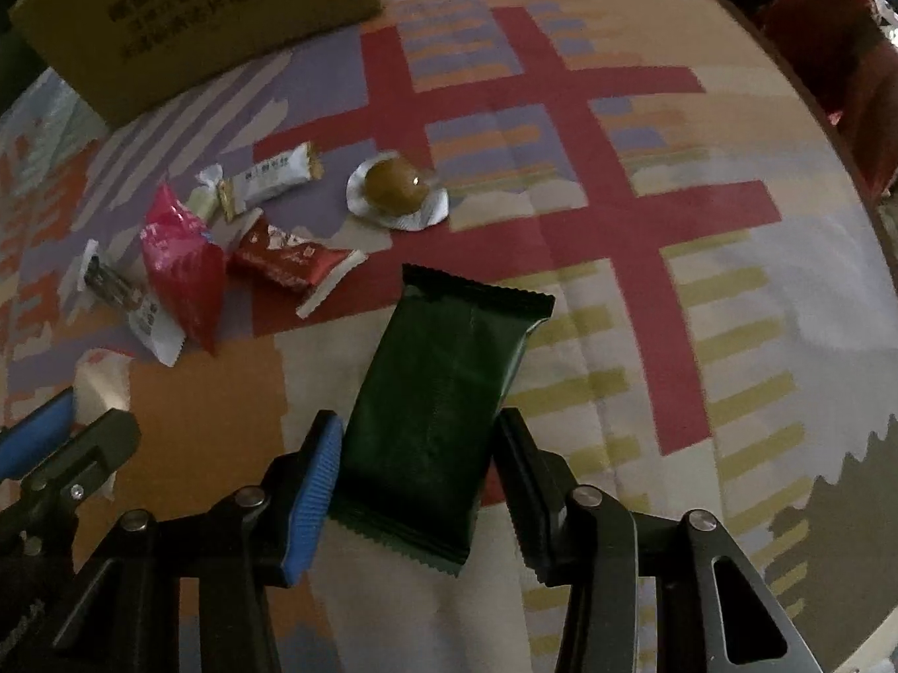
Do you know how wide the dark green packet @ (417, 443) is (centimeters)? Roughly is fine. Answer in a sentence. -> In reality, the dark green packet @ (417, 443) is 4cm wide.
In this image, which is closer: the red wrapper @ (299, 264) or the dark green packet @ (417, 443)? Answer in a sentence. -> From the camera's viewpoint, the closer of the red wrapper @ (299, 264) and the dark green packet @ (417, 443) is the dark green packet.
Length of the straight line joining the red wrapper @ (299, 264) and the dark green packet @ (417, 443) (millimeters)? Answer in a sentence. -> Going straight from the red wrapper @ (299, 264) to the dark green packet @ (417, 443) covers 82mm.
